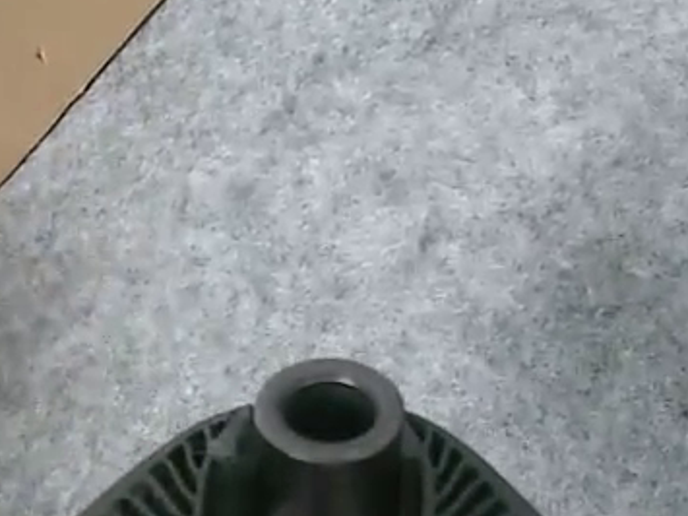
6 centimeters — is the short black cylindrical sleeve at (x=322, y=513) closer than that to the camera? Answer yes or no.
no
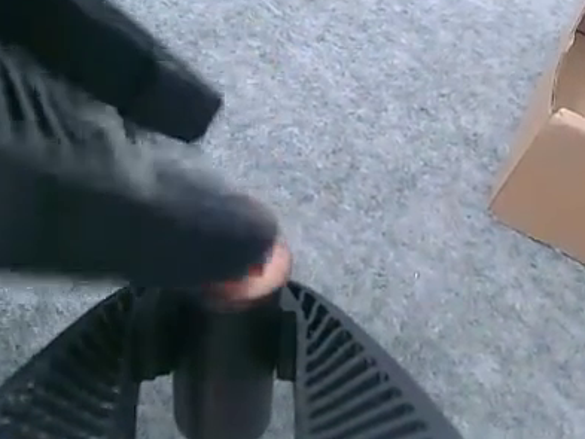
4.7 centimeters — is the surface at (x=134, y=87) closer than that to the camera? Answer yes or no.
no
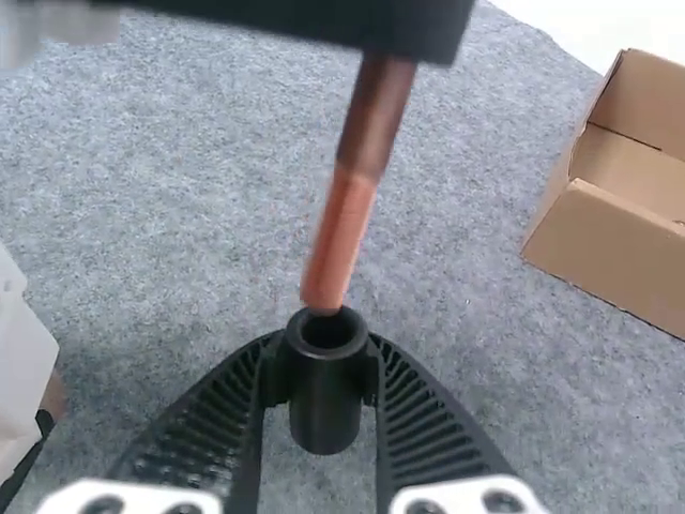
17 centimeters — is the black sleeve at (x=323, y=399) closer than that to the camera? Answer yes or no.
yes
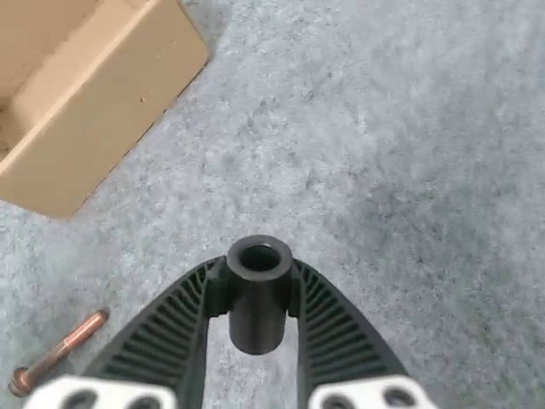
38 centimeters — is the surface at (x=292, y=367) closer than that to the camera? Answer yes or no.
yes
